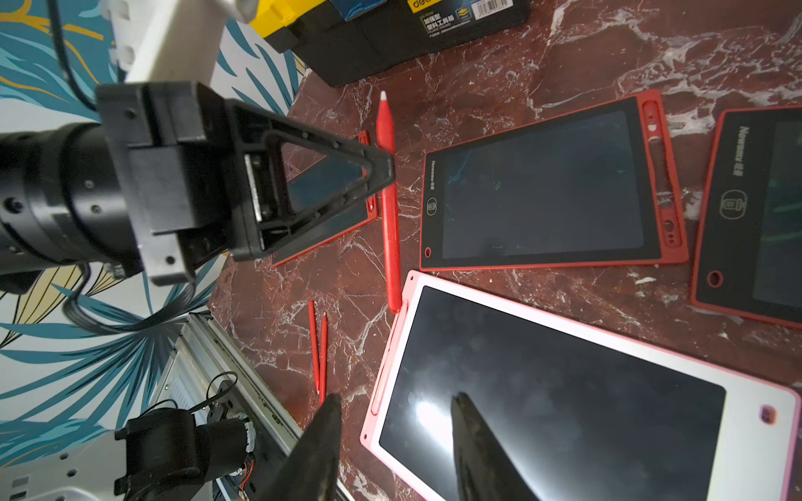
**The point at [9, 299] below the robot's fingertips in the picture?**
No

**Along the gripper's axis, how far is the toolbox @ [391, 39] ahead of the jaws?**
Approximately 39.4cm

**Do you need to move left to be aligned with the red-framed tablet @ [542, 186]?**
No

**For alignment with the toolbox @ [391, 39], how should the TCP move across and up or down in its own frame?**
Left: 0.7cm / up: 15.2cm

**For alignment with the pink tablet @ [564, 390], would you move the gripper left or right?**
Right

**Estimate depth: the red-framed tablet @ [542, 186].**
Approximately 27.5cm

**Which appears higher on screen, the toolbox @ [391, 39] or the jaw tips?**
The toolbox @ [391, 39]

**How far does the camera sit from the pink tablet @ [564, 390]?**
Approximately 22.8cm

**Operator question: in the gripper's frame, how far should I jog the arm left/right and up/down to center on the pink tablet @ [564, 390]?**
Right: 13.7cm / down: 11.2cm

